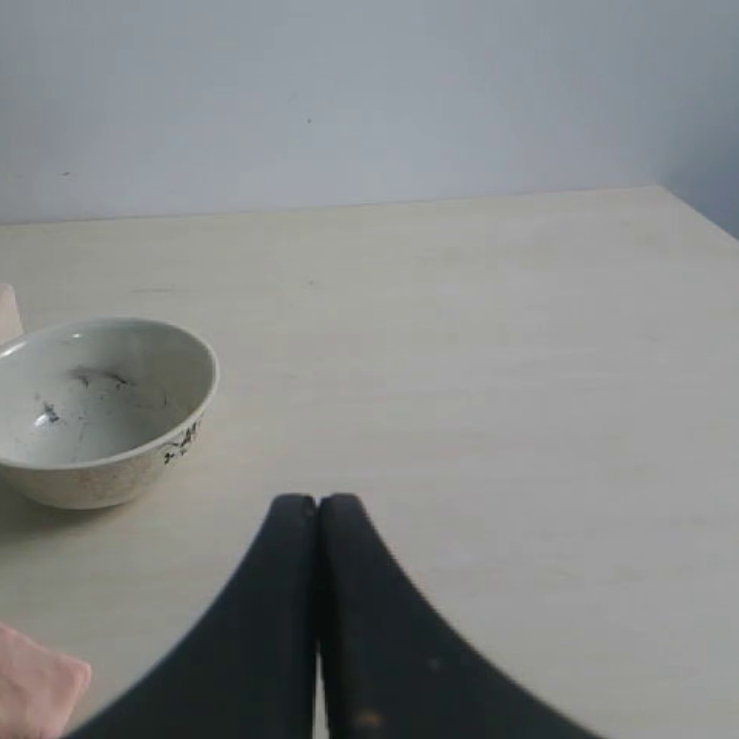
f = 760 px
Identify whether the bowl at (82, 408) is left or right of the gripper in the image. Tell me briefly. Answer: Hmm, left.
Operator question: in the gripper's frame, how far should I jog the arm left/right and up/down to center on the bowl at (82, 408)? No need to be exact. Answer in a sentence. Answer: You'd move 12 cm to the left and 11 cm down.
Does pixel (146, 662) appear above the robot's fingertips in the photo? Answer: No.
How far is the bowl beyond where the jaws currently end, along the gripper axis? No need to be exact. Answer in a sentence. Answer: I'd say 28 cm.
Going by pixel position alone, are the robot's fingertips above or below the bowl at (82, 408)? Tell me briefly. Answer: In the photo, the robot's fingertips are below the bowl at (82, 408).
